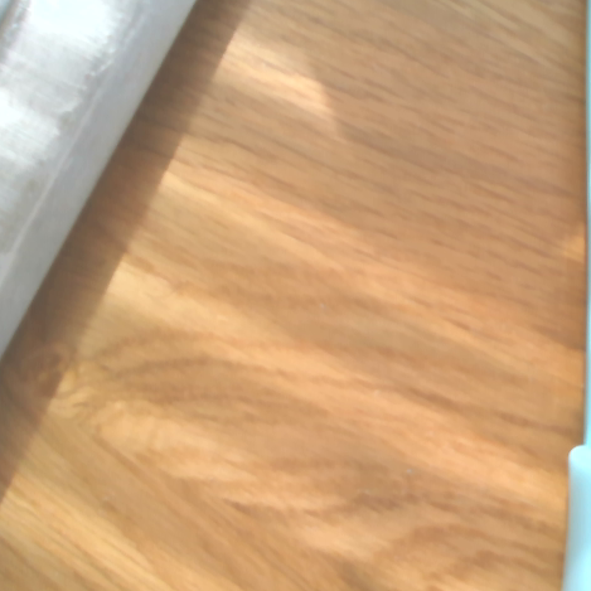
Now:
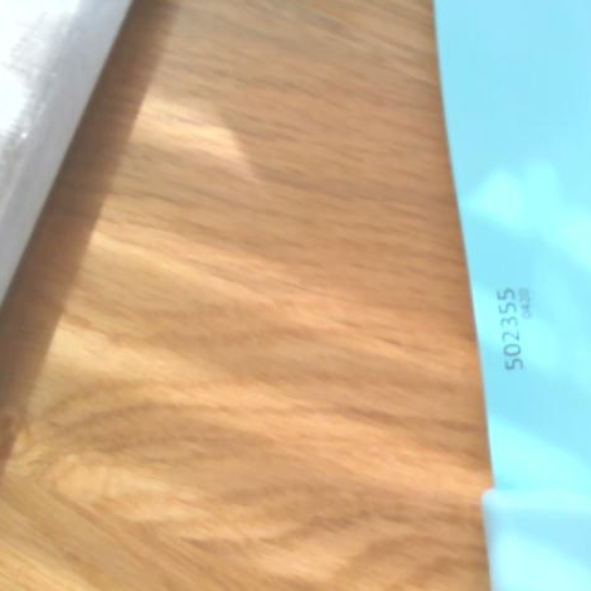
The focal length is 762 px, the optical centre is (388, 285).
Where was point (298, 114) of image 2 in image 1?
[392, 74]
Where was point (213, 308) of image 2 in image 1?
[281, 267]
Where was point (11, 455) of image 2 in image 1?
[56, 394]
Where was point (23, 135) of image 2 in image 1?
[108, 61]
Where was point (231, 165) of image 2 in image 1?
[316, 120]
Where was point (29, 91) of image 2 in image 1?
[119, 15]
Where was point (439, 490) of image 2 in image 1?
[492, 483]
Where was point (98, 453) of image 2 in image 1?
[147, 402]
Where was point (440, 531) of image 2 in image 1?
[488, 523]
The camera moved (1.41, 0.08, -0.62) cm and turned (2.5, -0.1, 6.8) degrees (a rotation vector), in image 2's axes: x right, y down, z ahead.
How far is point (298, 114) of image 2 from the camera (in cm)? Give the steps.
In image 1: (392, 74)
Lens distortion: small
Corrected for the turn = (392, 74) rotated by (-2.5, 0.1, -6.8) degrees = (370, 110)
Shift in x = 370 - 298 = 72 px
Pixels from centre = 370 - 388 = -18 px
Depth = (focal length · move right - pixels from centre · move ahead) / shift = (762 · 1.41 - (-18) · (-0.62)) / 72 = (1074.42 - 11.16) / 72 = 1063.26 / 72 = 14.8 cm
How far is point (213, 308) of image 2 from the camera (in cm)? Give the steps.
In image 1: (281, 267)
Lens distortion: small
Corrected for the turn = (281, 267) rotated by (-2.5, 0.1, -6.8) degrees = (283, 313)
Shift in x = 283 - 213 = 70 px
Pixels from centre = 283 - 388 = -105 px
Depth = (focal length · move right - pixels from centre · move ahead) / shift = (762 · 1.41 - (-105) · (-0.62)) / 70 = (1074.42 - 65.1) / 70 = 1009.32 / 70 = 14.4 cm
